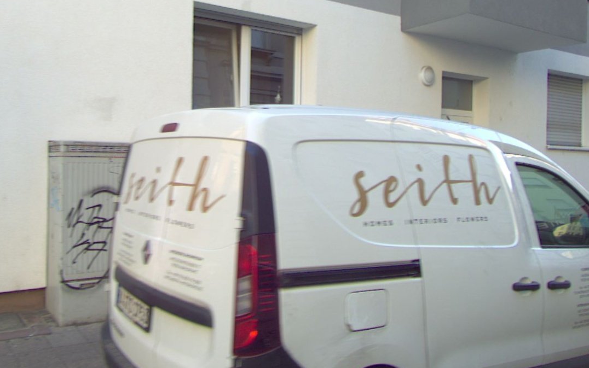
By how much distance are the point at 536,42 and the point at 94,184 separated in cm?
754

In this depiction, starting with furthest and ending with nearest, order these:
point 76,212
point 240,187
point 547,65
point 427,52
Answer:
point 547,65
point 427,52
point 76,212
point 240,187

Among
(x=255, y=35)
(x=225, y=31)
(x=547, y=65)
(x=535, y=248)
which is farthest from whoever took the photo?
(x=547, y=65)

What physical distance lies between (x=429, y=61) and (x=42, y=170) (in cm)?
578

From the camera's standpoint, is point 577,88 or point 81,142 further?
point 577,88

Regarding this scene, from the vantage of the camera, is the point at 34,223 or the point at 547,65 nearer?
the point at 34,223

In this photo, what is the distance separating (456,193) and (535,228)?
660mm

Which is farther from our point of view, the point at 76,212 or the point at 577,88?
the point at 577,88

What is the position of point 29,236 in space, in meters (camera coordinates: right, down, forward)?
(-2.45, 0.47, 4.71)

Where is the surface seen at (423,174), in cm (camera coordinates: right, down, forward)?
(62, -5, 278)

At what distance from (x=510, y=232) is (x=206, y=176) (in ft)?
5.76

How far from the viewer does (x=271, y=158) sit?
7.24 ft

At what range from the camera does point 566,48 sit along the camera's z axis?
10.7 meters

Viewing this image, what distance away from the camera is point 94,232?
4664 millimetres

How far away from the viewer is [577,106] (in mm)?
11554

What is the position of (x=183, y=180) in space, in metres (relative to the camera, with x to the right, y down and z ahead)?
(-0.50, -0.02, 2.40)

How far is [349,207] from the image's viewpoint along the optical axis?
7.95 feet

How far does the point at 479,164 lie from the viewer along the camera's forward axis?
10.3 ft

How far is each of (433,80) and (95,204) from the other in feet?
18.1

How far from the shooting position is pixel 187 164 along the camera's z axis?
2.41m

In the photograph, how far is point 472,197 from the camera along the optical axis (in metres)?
2.95

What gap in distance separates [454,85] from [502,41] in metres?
0.94

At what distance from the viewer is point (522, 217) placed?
10.7ft
